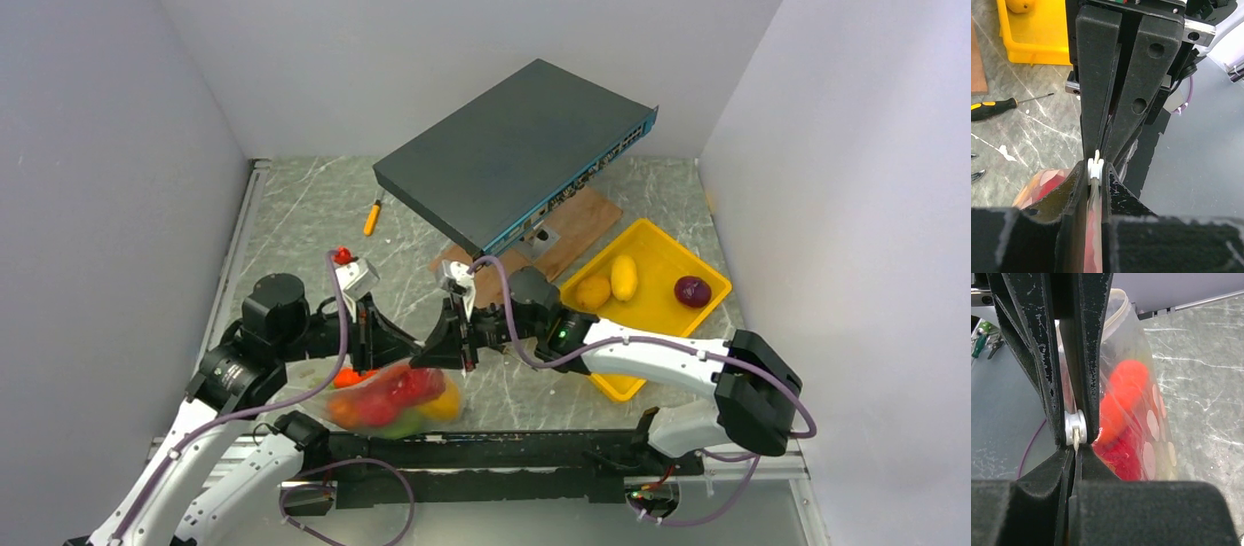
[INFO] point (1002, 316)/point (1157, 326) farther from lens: Point (1157, 326).
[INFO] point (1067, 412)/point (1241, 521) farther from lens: Point (1241, 521).
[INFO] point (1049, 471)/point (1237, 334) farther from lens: Point (1237, 334).
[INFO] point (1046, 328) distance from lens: 3.6 inches.
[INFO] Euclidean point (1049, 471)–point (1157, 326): 20.4 inches.
